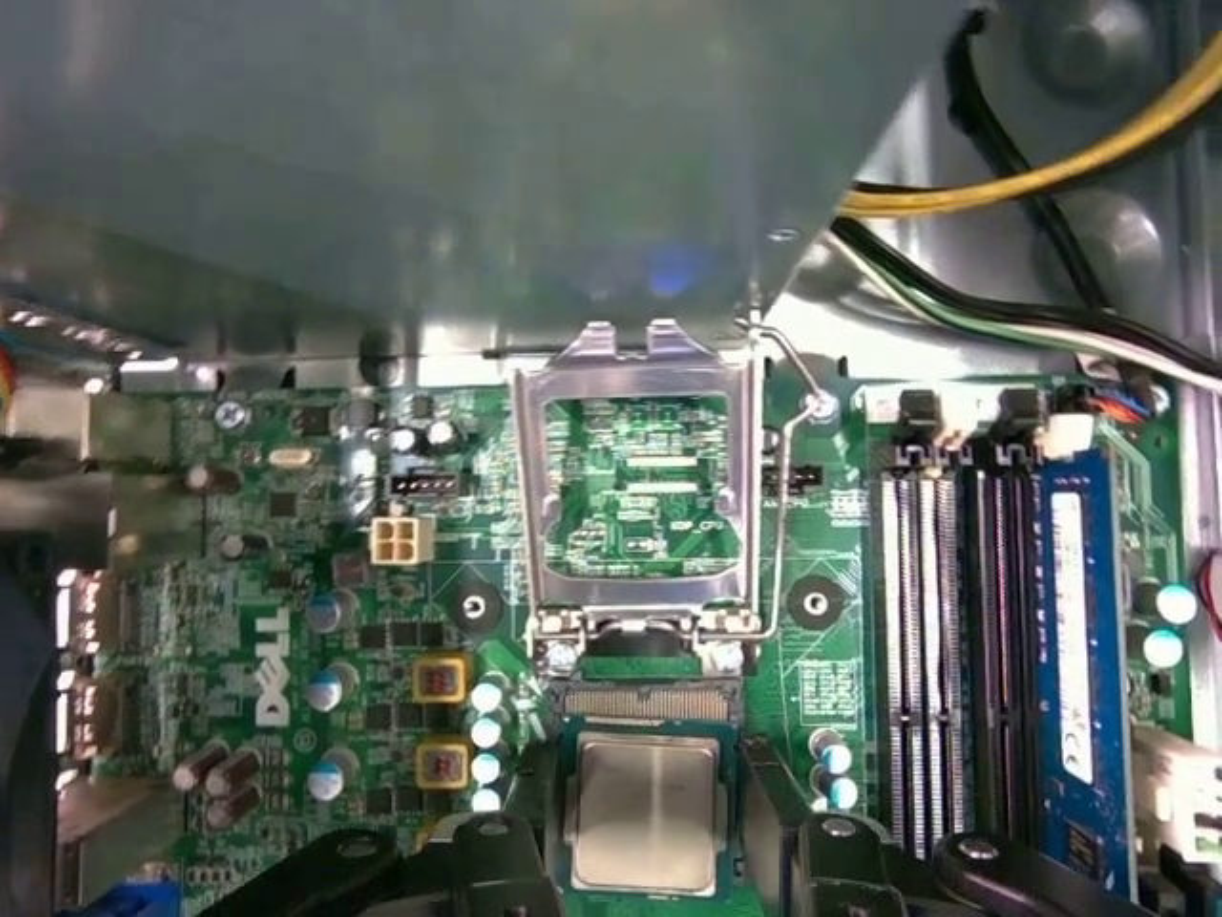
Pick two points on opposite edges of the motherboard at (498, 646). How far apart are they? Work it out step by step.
Real size ≈ 24.0 cm
Endpoints: (80, 658), (1179, 627)
Size in the image = √((1179 − 80)² + (658 − 627)²) = 1099 px
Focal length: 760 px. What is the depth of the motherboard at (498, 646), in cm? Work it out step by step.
Depth = focal length × real size / size in the image = 760 × 24.0 / 1099 = 16.6 cm
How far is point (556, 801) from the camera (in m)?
0.142
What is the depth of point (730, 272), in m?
0.120
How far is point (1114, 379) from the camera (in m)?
0.163
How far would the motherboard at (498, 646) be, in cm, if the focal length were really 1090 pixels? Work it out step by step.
Depth = focal length × real size / size in the image = 1090 × 24.0 / 1099 = 23.8 cm
